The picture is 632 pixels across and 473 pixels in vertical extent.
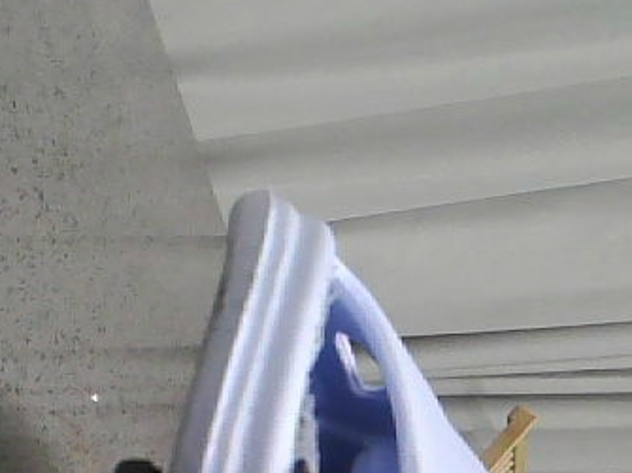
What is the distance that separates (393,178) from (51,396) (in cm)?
42.2

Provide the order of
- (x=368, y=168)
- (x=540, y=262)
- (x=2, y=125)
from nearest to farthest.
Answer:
(x=2, y=125) → (x=368, y=168) → (x=540, y=262)

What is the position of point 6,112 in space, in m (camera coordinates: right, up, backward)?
(-0.137, 0.056, -0.404)

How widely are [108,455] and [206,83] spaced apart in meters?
0.311

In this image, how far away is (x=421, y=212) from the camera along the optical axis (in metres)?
0.847

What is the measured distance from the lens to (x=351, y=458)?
170 mm

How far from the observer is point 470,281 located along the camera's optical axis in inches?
36.26

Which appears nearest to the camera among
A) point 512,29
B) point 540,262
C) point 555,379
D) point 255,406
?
point 255,406

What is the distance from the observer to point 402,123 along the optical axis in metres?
0.752

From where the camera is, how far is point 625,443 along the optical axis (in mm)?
1176

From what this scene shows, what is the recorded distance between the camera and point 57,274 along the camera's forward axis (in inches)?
17.76

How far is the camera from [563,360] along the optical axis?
3.381 ft

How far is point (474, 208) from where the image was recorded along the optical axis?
84.2 centimetres

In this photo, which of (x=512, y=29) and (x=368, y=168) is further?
(x=368, y=168)

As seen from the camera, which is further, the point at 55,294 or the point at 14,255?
the point at 55,294

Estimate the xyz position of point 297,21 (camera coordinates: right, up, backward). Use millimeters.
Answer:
(-14, 154, -678)

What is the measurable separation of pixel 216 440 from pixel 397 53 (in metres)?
0.613

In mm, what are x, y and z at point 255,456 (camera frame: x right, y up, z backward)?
(-6, -24, -98)

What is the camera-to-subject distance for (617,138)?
0.764m

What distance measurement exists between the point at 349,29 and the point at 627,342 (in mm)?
502

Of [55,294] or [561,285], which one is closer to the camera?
[55,294]

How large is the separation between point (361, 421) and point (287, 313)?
0.064 m

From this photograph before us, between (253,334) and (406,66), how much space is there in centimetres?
60.1
